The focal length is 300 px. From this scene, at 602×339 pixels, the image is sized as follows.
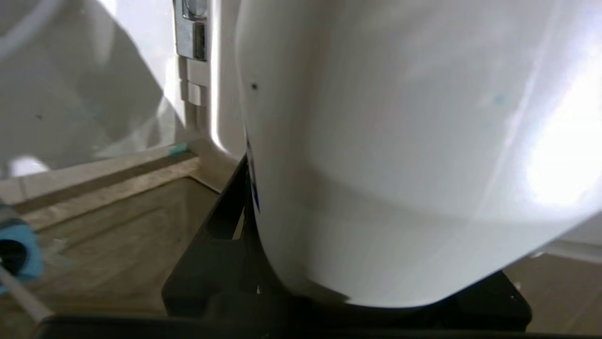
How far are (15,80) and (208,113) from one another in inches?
4.93

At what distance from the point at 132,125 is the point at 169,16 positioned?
92mm

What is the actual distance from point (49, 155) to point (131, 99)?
6.8 cm

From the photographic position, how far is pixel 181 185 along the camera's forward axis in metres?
0.875

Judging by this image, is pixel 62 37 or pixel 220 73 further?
pixel 220 73

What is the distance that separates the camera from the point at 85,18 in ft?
0.645

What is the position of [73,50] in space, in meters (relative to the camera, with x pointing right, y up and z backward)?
(-0.152, 0.079, -0.197)

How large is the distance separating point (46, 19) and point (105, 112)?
65 millimetres

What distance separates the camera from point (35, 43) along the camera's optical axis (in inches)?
7.21

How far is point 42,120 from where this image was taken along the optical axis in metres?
0.194

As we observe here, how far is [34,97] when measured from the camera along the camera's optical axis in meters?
0.187

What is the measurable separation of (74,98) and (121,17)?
0.066 m

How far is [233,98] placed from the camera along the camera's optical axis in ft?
0.838

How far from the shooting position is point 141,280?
0.815 meters

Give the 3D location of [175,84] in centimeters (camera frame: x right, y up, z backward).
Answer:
(-11.2, 7.5, -26.3)

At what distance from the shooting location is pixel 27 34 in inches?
7.11

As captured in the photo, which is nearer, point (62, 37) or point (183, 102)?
point (62, 37)

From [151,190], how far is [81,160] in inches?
24.32

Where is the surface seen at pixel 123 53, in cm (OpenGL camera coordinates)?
(-13.3, 8.6, -22.1)

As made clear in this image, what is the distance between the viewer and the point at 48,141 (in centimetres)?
20.0
